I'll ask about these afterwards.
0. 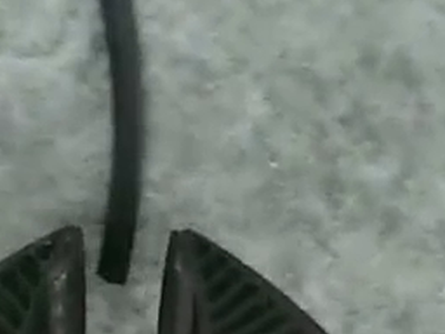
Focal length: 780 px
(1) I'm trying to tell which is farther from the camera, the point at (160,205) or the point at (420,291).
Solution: point at (420,291)
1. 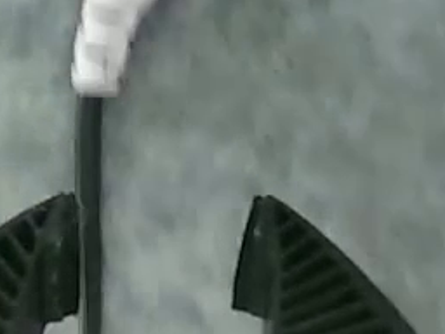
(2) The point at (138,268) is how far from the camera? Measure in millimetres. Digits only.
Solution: 151
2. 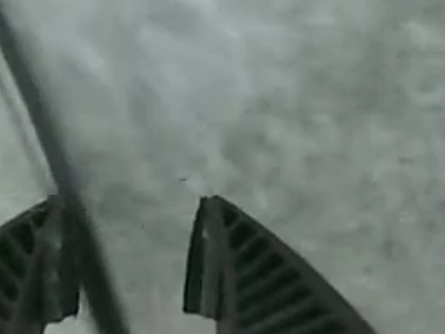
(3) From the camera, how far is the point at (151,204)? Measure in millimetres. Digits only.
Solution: 144
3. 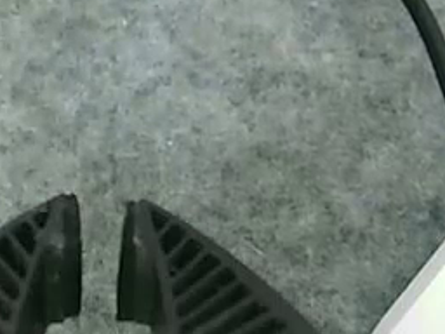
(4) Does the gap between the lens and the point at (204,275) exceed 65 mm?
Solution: yes
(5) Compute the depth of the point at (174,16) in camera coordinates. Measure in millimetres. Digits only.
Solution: 169
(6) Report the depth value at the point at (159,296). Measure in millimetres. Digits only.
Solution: 114
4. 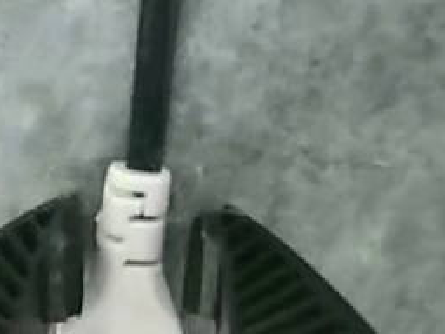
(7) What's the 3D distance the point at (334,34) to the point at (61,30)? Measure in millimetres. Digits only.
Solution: 38
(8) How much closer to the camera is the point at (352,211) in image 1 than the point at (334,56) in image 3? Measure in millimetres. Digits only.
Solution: 31
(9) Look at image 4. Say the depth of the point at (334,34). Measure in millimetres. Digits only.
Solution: 111
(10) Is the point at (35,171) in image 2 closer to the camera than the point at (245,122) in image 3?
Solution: yes
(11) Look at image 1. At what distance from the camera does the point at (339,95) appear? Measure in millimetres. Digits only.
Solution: 147
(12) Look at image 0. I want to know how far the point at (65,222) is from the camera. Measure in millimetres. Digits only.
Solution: 122
